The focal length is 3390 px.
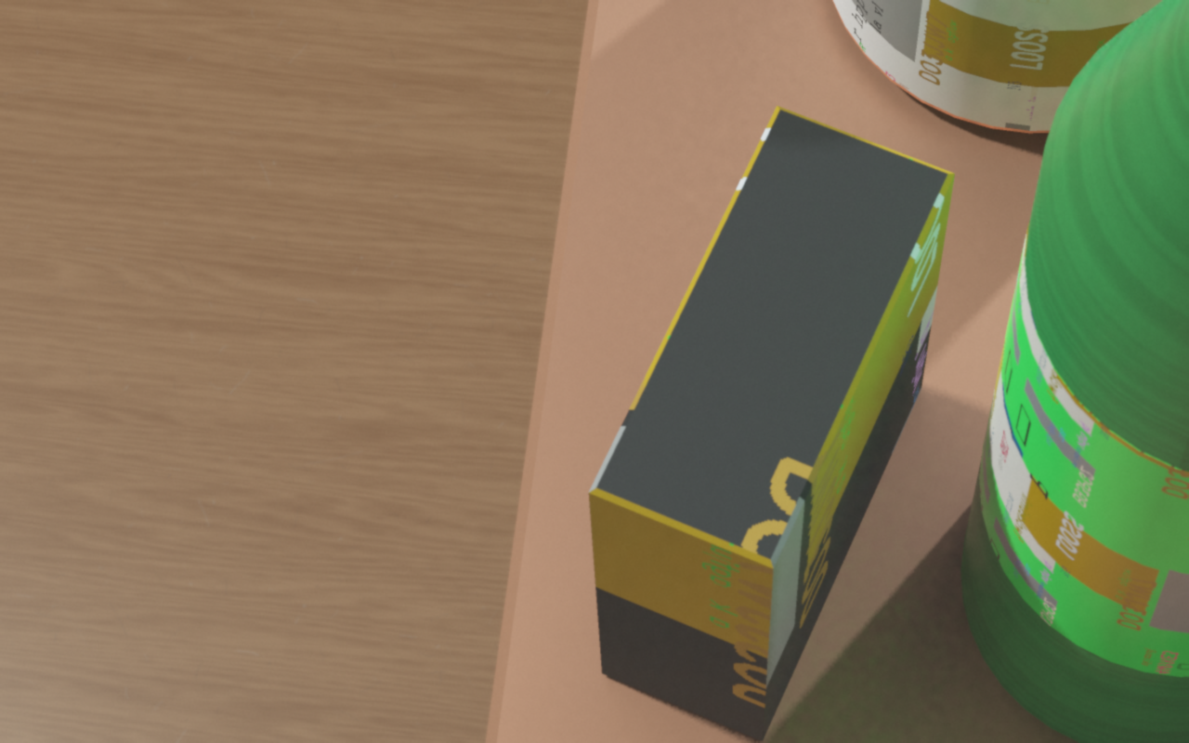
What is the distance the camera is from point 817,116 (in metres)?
0.585

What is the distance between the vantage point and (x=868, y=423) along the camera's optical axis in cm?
50.9

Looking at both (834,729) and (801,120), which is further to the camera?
(834,729)

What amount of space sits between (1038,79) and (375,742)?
0.780 meters

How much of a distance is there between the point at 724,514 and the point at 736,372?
2.2 centimetres

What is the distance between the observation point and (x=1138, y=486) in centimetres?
44.3

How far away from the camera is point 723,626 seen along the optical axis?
498mm

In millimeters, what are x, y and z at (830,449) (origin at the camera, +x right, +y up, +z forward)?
(33, -11, 478)

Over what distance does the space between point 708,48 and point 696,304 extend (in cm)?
11.7

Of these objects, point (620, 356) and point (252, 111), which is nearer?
point (620, 356)

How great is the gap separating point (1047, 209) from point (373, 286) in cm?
96.8

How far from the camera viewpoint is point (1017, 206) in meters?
0.577

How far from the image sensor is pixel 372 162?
1.402 metres

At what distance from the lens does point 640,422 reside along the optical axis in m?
0.476

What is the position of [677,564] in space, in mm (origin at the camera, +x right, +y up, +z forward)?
(12, -27, 483)

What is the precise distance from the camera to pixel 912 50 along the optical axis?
568 mm

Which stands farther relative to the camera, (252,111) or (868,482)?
(252,111)
